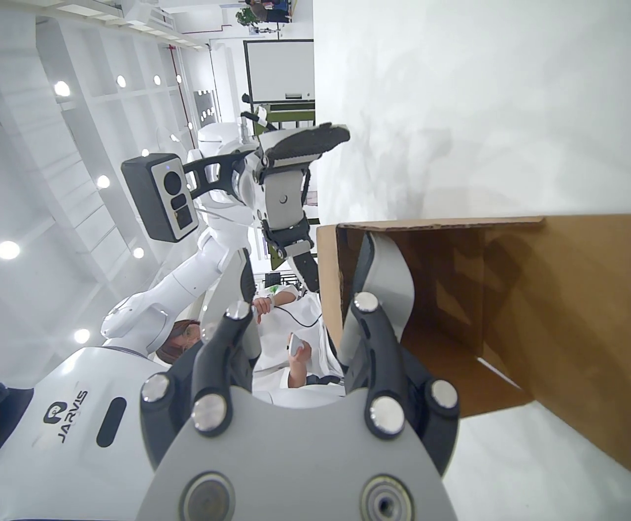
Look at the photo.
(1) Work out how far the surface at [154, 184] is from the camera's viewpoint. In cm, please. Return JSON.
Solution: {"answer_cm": 16.4}
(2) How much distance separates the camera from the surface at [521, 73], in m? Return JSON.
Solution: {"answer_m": 0.087}
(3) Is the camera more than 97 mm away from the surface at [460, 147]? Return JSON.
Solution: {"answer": true}
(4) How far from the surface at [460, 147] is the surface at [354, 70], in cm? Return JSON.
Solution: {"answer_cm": 22.4}
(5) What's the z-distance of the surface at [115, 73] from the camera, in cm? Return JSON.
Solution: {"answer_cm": 436.7}
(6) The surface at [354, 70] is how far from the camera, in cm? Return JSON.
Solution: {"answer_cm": 28.0}
